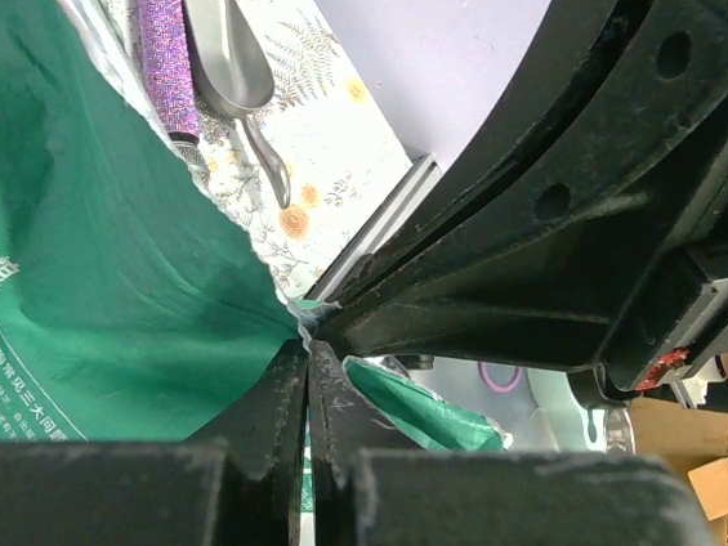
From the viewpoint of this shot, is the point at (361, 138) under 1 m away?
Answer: Yep.
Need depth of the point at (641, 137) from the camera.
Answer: 10.4 cm.
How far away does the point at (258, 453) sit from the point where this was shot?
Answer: 7.3 cm.
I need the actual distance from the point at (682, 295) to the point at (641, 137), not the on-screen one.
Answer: 4.2 cm.
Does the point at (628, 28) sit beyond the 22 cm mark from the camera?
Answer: Nope.
